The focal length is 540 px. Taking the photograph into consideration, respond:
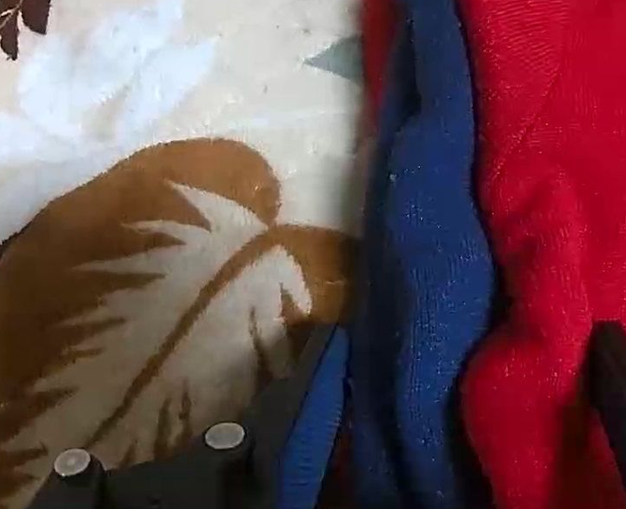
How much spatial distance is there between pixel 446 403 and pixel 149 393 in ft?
0.234

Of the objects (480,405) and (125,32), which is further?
(125,32)

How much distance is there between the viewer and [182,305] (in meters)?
0.135

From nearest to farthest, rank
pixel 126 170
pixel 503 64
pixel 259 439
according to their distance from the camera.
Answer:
pixel 259 439 → pixel 503 64 → pixel 126 170

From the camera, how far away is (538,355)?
0.093 m

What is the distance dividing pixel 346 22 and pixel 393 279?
4.68 inches

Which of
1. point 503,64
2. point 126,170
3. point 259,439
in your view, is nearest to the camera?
point 259,439

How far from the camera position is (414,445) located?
9.7 centimetres

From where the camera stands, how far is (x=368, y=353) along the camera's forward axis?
11.3cm

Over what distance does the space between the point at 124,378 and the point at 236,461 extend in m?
0.058

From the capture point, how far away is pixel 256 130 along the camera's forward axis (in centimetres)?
16.1

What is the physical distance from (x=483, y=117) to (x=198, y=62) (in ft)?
0.333

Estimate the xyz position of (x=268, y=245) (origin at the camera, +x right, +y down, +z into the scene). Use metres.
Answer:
(-0.012, -0.002, 0.145)

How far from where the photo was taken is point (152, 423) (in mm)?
122

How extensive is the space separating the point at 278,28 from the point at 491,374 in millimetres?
143

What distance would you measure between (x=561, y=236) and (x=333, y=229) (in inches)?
2.58

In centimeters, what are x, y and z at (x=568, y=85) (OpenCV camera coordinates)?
(6.6, -4.4, 12.3)

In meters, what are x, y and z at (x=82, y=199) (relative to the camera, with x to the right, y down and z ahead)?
(-0.069, -0.014, 0.147)

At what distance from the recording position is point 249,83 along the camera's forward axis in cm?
16.9

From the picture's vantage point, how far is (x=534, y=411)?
90 millimetres

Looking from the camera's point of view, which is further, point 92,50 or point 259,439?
point 92,50

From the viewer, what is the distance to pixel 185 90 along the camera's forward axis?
0.165 metres
